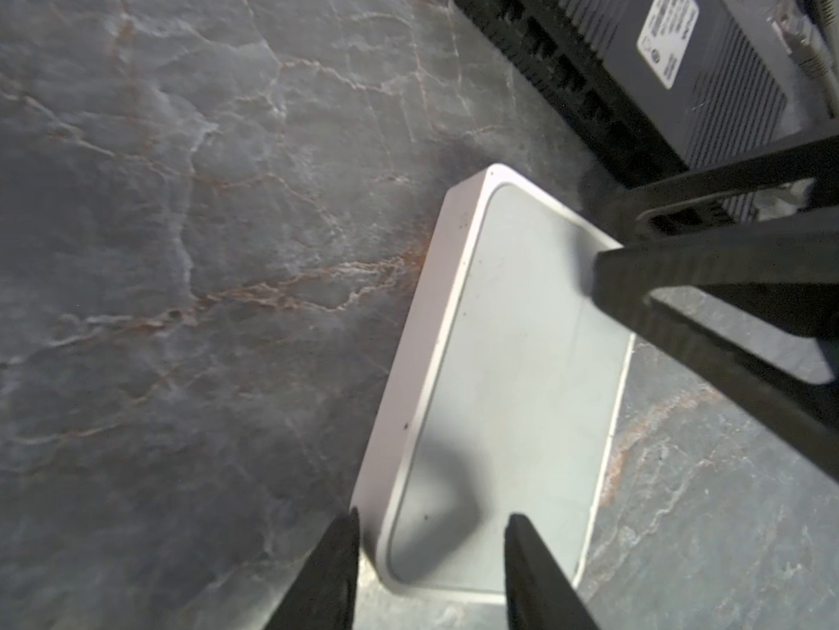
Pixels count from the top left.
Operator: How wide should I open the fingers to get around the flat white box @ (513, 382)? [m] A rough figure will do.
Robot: about 0.07 metres
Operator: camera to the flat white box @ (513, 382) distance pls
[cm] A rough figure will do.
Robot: about 11 centimetres
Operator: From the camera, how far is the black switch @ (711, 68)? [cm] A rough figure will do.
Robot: about 14 centimetres
